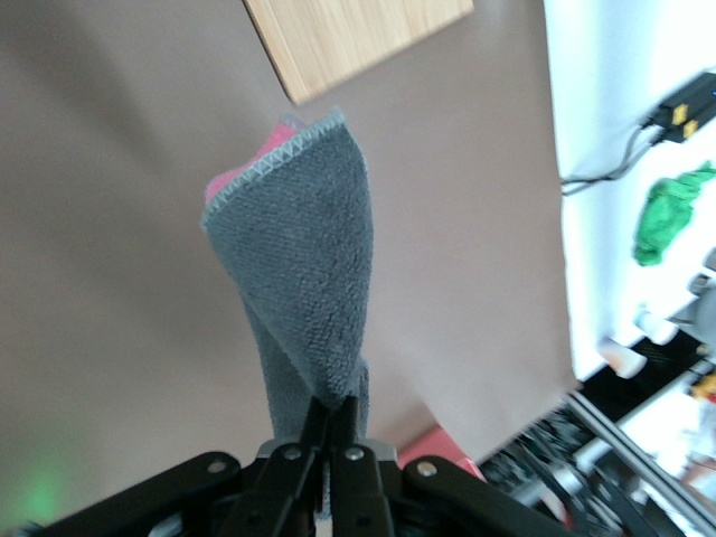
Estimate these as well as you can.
1. I'd like to know the distance between the spot at pixel (586, 339) and the cloth at (303, 257). I need it in cm.
The real-world distance between the spot at pixel (586, 339) and the cloth at (303, 257) is approximately 110.8 centimeters.
2. What's the depth to the spot at pixel (321, 488) (cm)?
Looking through the camera, the spot at pixel (321, 488) is about 12.9 centimeters away.
3. Compute the depth of the cloth at (303, 257) in camera coordinates. I need it in cm.
The image puts the cloth at (303, 257) at a depth of 13.1 centimeters.
4. What depth would a depth sensor at the camera report for the spot at pixel (156, 384) (cm)?
Along the camera's viewing axis, the spot at pixel (156, 384) is 58.5 centimeters out.
5. What's the as-the-crow-flies distance from the spot at pixel (156, 384) to the spot at pixel (373, 389) (cm)?
The straight-line distance between the spot at pixel (156, 384) and the spot at pixel (373, 389) is 36.9 centimeters.
